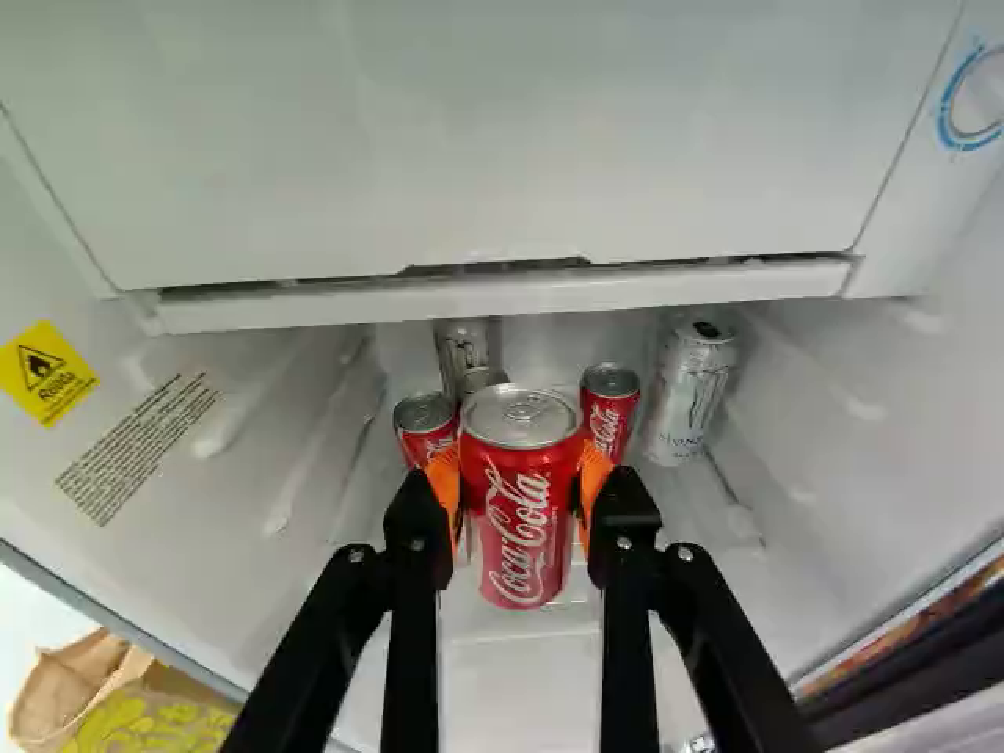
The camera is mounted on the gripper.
distance the plain silver can seen at x=698, y=353 to the silver lid seen at x=607, y=380: 9 centimeters
the plain silver can seen at x=698, y=353 actual length: 16 centimeters
proximity winner the silver lid seen at x=607, y=380 vs the plain silver can seen at x=698, y=353: the plain silver can
